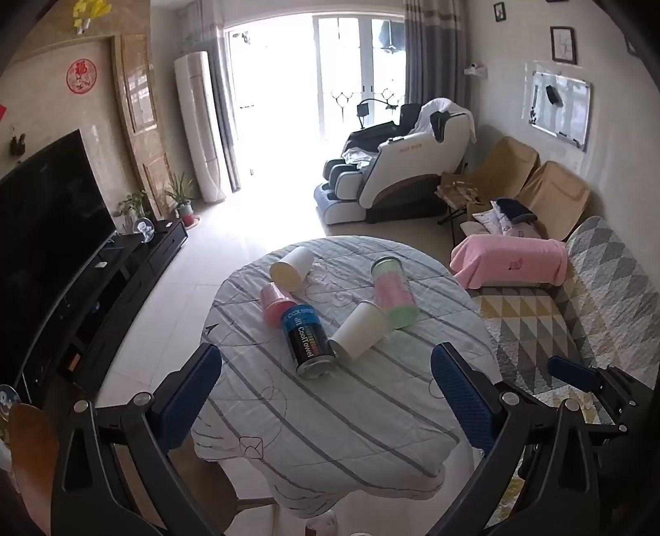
1. Range to the pink cup at <273, 304>?
Approximately 1.4 feet.
2. Need depth of point <316, 66> from the camera.
Approximately 6.9 feet.
3. At what distance from the camera does the striped cloth at <330, 412> appear?
Approximately 1.1 feet.
4. Looking at this photo, what's the depth of the TV cabinet at <124, 268>?
Approximately 4.2 feet.
